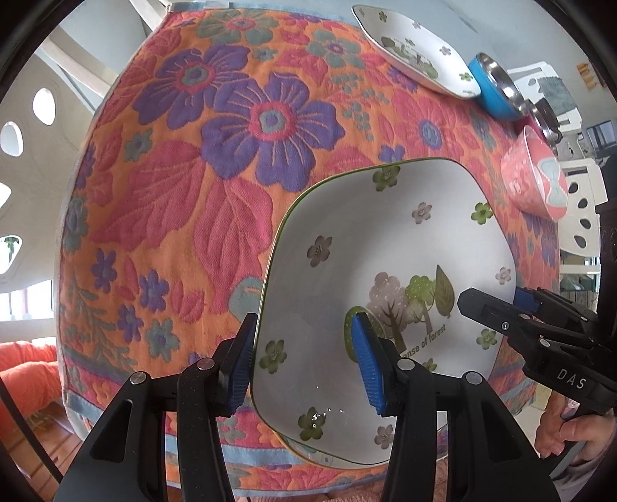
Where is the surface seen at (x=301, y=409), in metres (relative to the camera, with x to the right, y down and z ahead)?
(-0.002, 0.080, 0.108)

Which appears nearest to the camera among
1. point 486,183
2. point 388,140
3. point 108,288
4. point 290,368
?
point 290,368

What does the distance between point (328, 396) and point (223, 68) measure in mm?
267

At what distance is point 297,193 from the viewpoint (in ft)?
0.533

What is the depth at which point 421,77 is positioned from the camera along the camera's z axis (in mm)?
170

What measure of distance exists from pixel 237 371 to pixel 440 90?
0.290 m

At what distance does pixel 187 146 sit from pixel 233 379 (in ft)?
0.524

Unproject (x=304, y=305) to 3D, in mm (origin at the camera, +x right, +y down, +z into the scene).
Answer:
(-1, 23, 115)

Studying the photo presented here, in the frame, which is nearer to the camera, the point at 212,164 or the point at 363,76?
the point at 212,164

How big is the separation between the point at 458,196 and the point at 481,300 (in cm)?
6.6

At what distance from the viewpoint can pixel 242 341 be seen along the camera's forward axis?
0.091 meters

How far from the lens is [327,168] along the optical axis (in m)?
0.170

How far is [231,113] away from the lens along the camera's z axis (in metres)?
0.156

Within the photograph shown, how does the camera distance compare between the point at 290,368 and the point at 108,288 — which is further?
the point at 108,288

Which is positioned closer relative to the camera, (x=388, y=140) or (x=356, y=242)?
(x=356, y=242)

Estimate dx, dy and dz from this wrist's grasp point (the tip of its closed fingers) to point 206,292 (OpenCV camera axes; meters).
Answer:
(-0.066, -0.011, 0.017)

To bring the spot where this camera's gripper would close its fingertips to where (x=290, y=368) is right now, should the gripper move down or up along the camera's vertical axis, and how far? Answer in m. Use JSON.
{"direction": "down", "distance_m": 0.020}

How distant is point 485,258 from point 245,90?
0.231m

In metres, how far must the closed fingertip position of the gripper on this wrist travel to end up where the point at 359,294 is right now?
0.034

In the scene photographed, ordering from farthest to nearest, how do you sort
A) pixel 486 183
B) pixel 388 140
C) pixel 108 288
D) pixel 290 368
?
1. pixel 486 183
2. pixel 388 140
3. pixel 108 288
4. pixel 290 368

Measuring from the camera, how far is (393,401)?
6.5 centimetres

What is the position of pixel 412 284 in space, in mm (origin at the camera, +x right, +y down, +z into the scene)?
(68, 17, 141)

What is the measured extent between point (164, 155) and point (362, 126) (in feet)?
0.541

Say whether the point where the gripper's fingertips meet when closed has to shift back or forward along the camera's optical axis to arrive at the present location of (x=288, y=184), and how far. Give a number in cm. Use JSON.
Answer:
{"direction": "forward", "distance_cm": 3.1}

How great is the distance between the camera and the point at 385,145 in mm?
184

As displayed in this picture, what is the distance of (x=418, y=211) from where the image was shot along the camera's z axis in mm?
130

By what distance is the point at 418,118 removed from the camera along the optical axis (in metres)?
0.197
